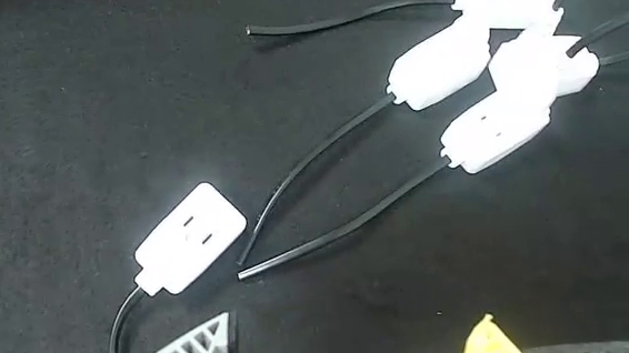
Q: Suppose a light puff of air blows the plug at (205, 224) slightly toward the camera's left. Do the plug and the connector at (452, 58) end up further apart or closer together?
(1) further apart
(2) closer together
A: (1)
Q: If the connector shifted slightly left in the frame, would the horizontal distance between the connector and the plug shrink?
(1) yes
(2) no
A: (1)
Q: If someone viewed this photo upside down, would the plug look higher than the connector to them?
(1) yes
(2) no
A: (1)
